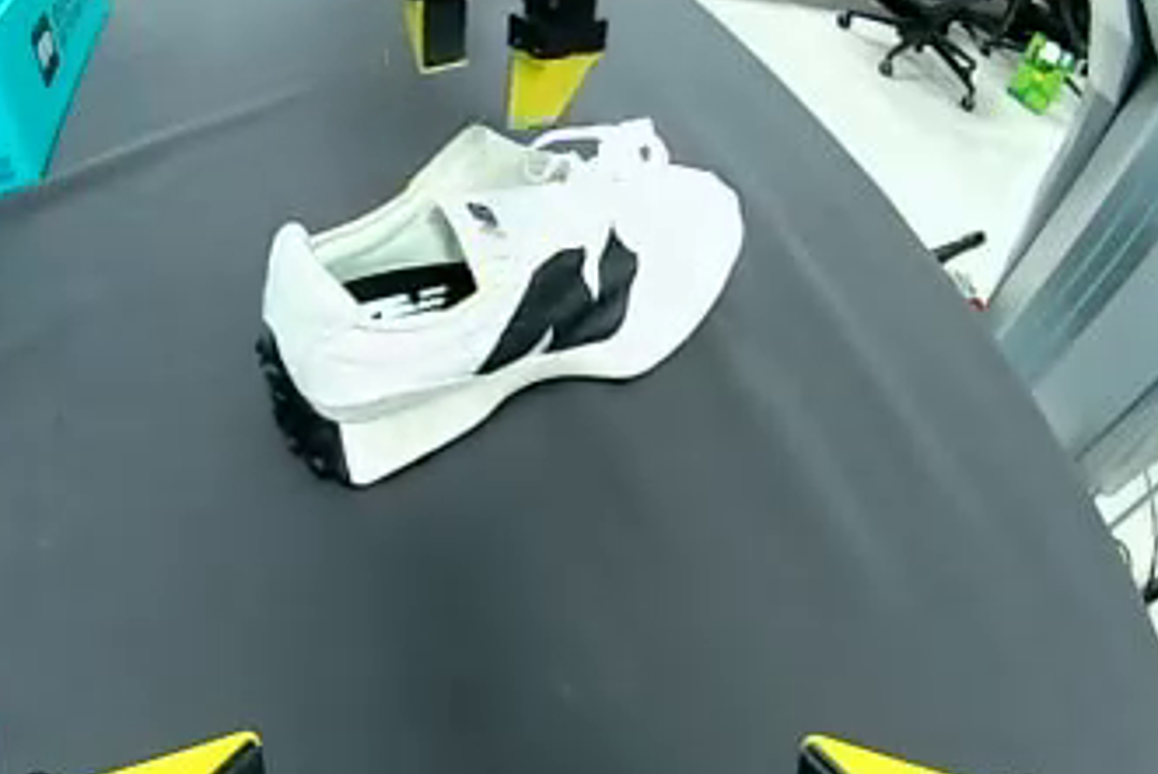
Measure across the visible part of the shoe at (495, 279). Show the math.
True span ≈ 12.3 cm
Edge pixels: (444, 153), (538, 383)
Span in the image = √((538 - 444)² + (383 - 153)²) = 248 px
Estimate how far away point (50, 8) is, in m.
0.433
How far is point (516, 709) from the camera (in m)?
0.299
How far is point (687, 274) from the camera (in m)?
0.389
